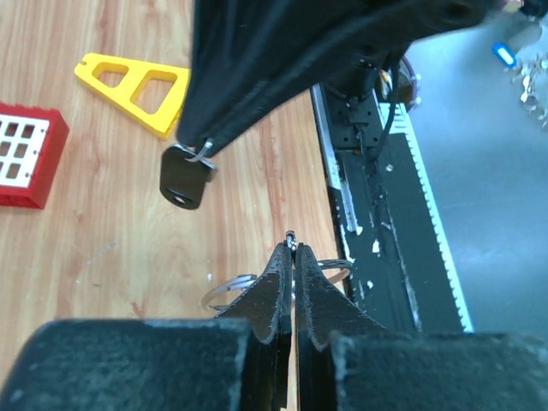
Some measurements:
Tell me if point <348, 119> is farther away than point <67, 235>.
Yes
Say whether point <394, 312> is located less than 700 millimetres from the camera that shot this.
Yes
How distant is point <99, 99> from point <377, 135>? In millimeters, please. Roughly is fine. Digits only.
333
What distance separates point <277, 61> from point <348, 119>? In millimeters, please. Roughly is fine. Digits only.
358
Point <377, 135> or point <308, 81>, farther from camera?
point <377, 135>
